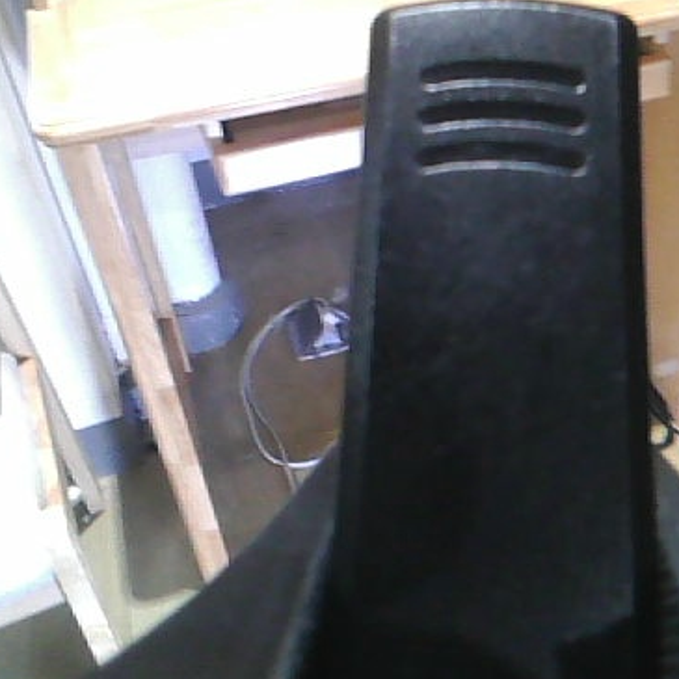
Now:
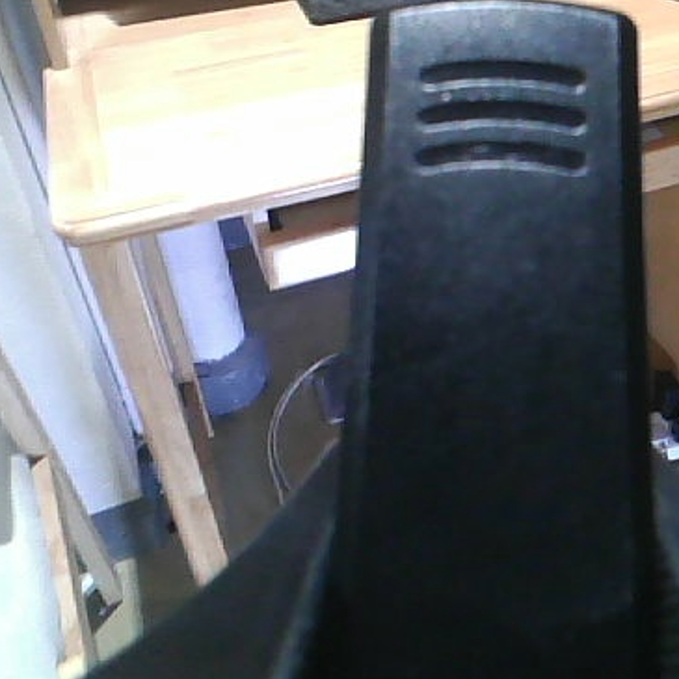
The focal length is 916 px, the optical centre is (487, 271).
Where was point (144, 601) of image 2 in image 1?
[124, 512]
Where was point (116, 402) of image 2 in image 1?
[98, 330]
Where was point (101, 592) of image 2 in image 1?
[86, 502]
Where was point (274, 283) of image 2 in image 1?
[225, 189]
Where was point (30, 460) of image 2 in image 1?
[17, 359]
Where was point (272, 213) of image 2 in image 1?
[225, 125]
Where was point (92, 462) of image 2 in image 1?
[74, 379]
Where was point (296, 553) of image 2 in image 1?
on the gripper
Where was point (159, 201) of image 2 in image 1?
[124, 110]
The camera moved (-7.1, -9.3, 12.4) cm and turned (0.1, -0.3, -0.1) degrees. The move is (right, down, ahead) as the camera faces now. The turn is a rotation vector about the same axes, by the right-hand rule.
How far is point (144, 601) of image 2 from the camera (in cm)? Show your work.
In image 1: (124, 512)
Lens distortion: small
Corrected for the turn = (124, 512) rotated by (-0.1, 0.3, 0.1) degrees = (129, 513)
Parallax in y = 513 - 601 = -88 px
Pixels from centre = 513 - 271 = 242 px
Depth = (focal length * move down - pixels from centre * move ahead) / parallax = (916 * (-9.3) - 242 * 12.4) / (-88) = (-8518.8 - 3000.8) / (-88) = -11519.6 / (-88) = 130.9 cm
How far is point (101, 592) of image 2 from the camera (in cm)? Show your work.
In image 1: (86, 502)
Lens distortion: small
Corrected for the turn = (86, 502) rotated by (-0.1, 0.3, 0.1) degrees = (91, 502)
Parallax in y = 502 - 592 = -90 px
Pixels from centre = 502 - 271 = 231 px
Depth = (focal length * move down - pixels from centre * move ahead) / parallax = (916 * (-9.3) - 231 * 12.4) / (-90) = (-8518.8 - 2864.4) / (-90) = -11383.2 / (-90) = 126.5 cm
